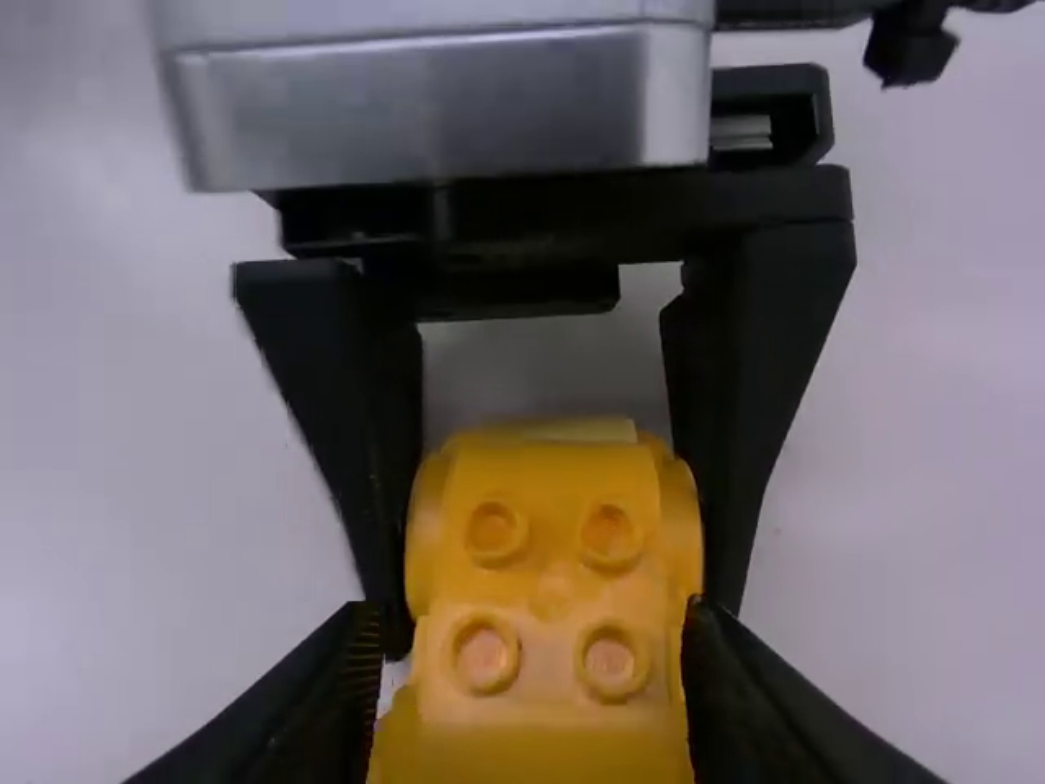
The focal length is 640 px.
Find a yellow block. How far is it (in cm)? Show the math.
Pixel: (557, 546)
Edges: (409, 601), (686, 601)
Size in pixels = 686 - 409 = 277 px
Real size ≈ 4.0 cm
Depth = focal length · real size / size in pixels = 640 · 4.0 / 277 = 9.2 cm
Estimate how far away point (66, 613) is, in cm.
14.3
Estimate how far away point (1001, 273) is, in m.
0.188
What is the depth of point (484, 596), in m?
0.087
